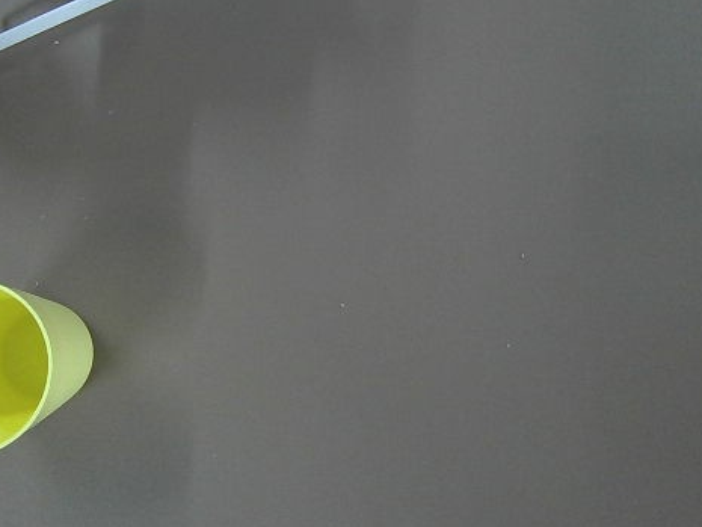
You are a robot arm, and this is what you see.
3D distance between pixel 675,261 and pixel 325,440:
21.1cm
3D distance between pixel 514,290 and pixel 373,467:
12.0cm
3D distance between pixel 252,405 and pixel 446,477:
10.9cm
pixel 446,477 depth value:
37.8cm
pixel 514,290 camera distance:
38.5cm
camera depth of pixel 325,440:
37.8cm
viewer distance to pixel 675,261:
38.7cm
